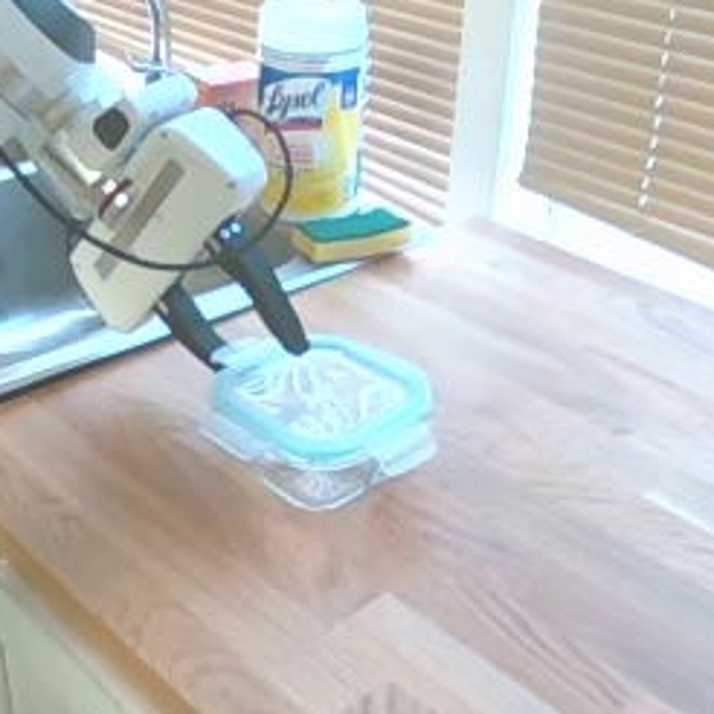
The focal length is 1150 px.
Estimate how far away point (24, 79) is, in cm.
71.9
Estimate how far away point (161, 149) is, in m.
0.762
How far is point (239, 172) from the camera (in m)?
0.741
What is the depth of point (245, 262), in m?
0.775
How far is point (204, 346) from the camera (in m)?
0.834
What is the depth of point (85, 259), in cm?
86.5
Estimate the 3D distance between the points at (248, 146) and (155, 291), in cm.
13.6
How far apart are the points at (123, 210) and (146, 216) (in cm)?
2.0
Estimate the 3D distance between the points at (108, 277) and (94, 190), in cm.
8.2
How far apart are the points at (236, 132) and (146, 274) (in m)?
0.130
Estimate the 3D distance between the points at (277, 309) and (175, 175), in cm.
11.2
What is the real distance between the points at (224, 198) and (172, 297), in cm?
11.5
